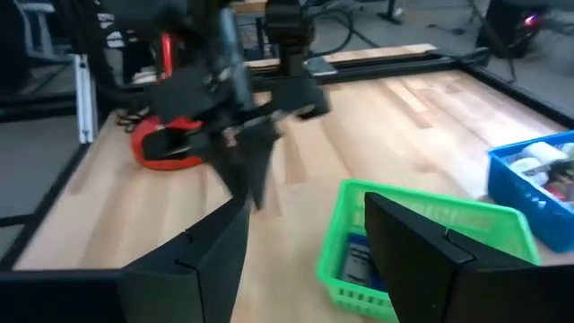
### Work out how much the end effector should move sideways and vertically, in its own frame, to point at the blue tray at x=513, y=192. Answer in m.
right: 0.220 m, down: 0.079 m

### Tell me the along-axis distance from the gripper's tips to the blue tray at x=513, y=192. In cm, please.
16.7 cm

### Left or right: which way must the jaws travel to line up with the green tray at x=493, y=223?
right

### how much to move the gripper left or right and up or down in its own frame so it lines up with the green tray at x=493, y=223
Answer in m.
right: 0.169 m, down: 0.086 m

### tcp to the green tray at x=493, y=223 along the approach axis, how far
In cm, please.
12.0 cm

